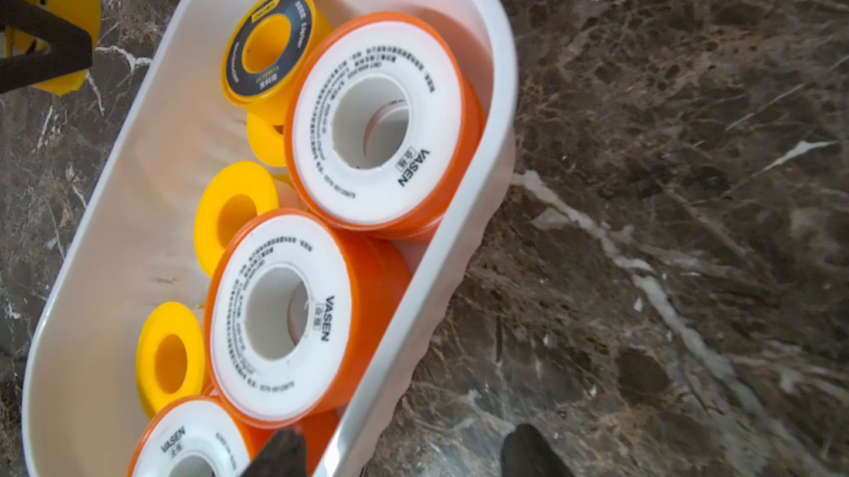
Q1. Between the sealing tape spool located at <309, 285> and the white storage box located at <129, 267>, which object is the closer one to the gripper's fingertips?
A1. The sealing tape spool.

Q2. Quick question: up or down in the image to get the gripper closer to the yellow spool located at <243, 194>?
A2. Up.

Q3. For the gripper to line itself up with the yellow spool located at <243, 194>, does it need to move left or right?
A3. Left.

